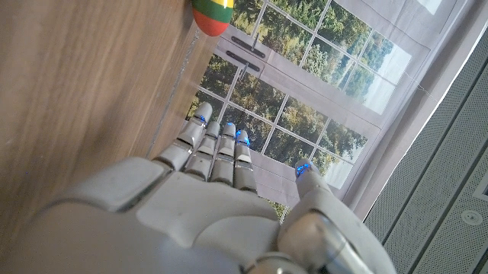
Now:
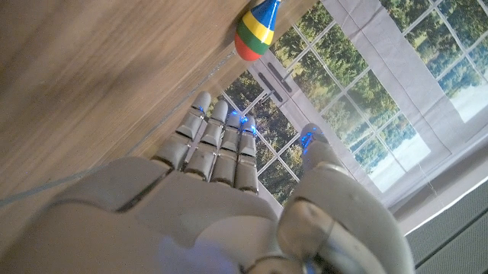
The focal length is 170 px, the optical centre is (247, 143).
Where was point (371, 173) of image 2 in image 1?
[365, 101]
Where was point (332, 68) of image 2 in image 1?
[295, 15]
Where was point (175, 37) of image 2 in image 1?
[135, 34]
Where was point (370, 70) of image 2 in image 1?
[332, 1]
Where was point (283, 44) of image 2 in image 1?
[239, 11]
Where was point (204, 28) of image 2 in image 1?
[161, 14]
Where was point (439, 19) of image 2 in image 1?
out of view
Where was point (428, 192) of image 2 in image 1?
[421, 94]
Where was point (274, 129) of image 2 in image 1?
[262, 100]
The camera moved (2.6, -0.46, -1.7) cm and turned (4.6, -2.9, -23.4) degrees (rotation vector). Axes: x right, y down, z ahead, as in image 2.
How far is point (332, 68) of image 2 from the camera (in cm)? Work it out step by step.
Match in image 1: (295, 15)
Lens distortion: small, but non-square pixels can throw off triangulation
Depth: about 62.4 cm
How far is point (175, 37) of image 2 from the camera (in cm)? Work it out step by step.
Match in image 1: (135, 34)
Lens distortion: small, but non-square pixels can throw off triangulation
Depth: about 18.8 cm
